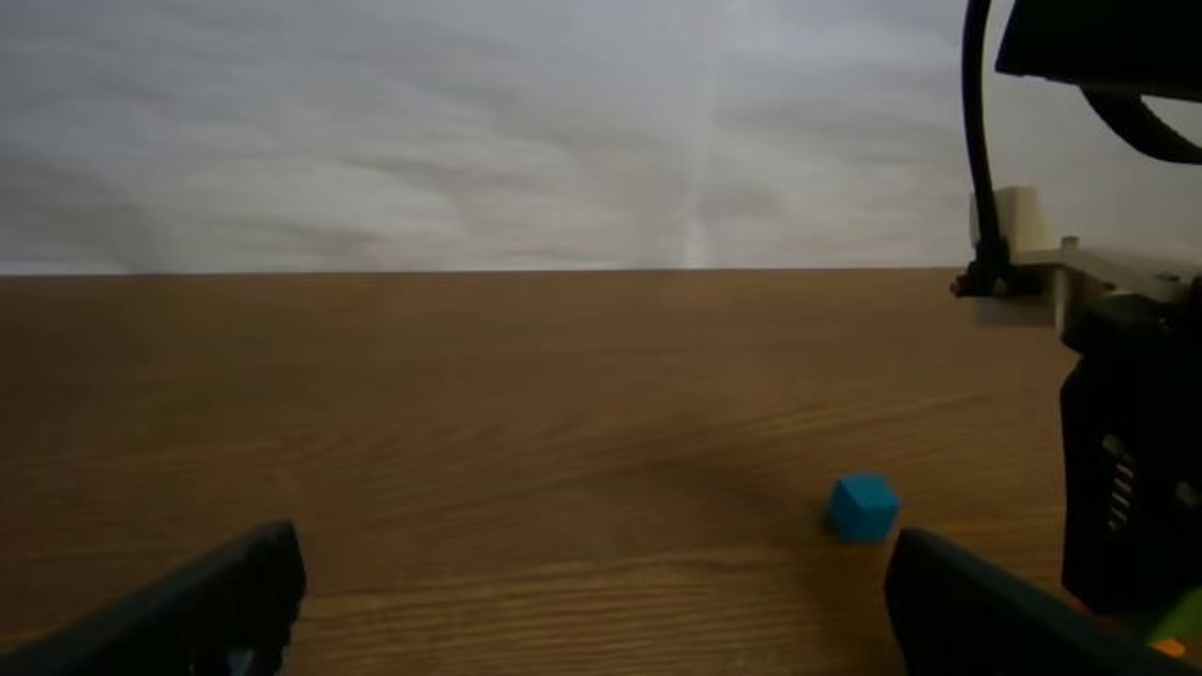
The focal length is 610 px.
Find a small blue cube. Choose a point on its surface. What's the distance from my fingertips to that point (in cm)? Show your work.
Where the fingertips would meet: at (589, 564), depth ≈ 9.6 cm
Small blue cube: at (862, 507), depth ≈ 33.5 cm
Forward = object depth - fingertip depth = 33.5 - 9.6 = 23.9 cm
Right of the fingertips ≈ 15.2 cm
Down from the fingertips ≈ 5.7 cm
Straight-line distance = √(forward² + right² + down²) = √(23.9² + 15.2² + 5.7²) = 28.9 cm
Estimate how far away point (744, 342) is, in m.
0.540
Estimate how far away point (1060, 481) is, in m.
0.403
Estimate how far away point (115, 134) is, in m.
0.506
